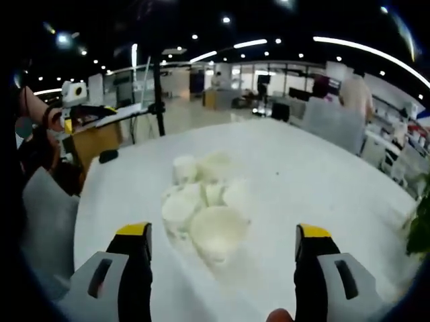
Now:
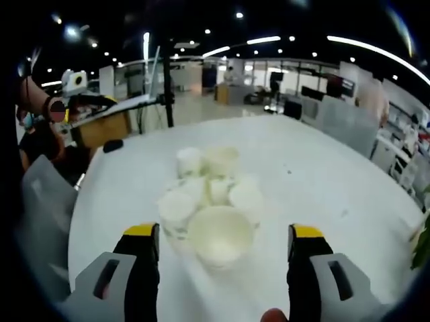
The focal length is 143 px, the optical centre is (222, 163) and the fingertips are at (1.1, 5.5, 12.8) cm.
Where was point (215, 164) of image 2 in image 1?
[209, 169]
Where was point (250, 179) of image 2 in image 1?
[243, 181]
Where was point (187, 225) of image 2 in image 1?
[188, 225]
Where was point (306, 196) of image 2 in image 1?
[295, 195]
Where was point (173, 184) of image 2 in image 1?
[172, 190]
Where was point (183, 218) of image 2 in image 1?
[184, 219]
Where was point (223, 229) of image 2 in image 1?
[220, 226]
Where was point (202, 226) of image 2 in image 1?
[202, 225]
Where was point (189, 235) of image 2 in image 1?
[191, 234]
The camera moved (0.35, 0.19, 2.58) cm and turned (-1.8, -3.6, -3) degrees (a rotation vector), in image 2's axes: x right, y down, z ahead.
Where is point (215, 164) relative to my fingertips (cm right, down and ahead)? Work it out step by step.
Same point in image 1: (209, 169)
Lens distortion: small
Without the rotation = (209, 169) rotated by (1.8, 3.6, 3) degrees = (218, 164)
Disparity in x = 218 - 215 = 3 px, too small to triangulate
Estimated depth: about 26.1 cm
Right of the camera = (x - centre x) * depth / focal length = (215 - 222) * 26.1 / 143 = -1.3 cm
Down from the camera = (y - centre y) * depth / focal length = (164 - 163) * 26.1 / 143 = 0.2 cm
From the fingertips = (right, down, depth) - fingertips = (-1.3, 0.2, 26.1) - (1.1, 5.5, 12.8) = (-2.4, -5.3, 13.3) cm
Between the fingers? no
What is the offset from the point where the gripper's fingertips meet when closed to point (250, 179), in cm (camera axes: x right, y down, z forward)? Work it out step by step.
Same point in image 1: (243, 181)
Lens distortion: small
Without the rotation = (243, 181) rotated by (1.8, 3.6, 3) degrees = (251, 178)
Disparity in x = 251 - 250 = 1 px, too small to triangulate
Estimated depth: about 24.3 cm
Right of the camera: about 4.9 cm
Down from the camera: about 2.8 cm
From the fingertips = (right, down, depth) - fingertips = (4.9, 2.8, 24.3) - (1.1, 5.5, 12.8) = (3.8, -2.7, 11.5) cm
Between the fingers? no
